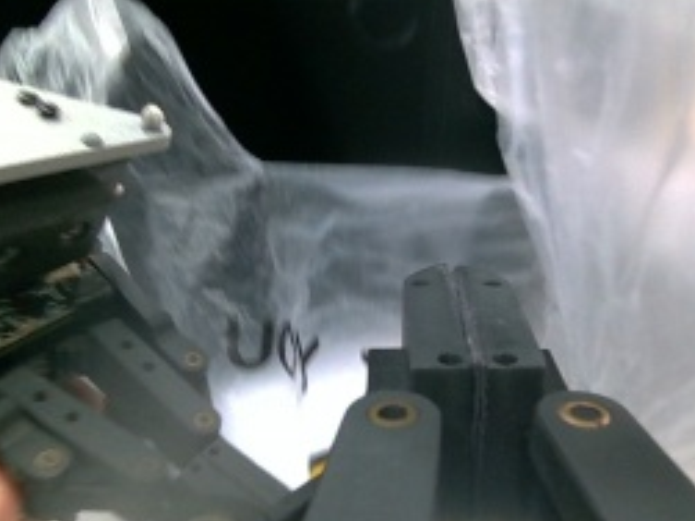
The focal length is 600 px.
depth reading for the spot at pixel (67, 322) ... 18.1 cm
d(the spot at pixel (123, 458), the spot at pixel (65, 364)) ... 3.7 cm
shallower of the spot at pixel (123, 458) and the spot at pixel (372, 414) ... The spot at pixel (372, 414)
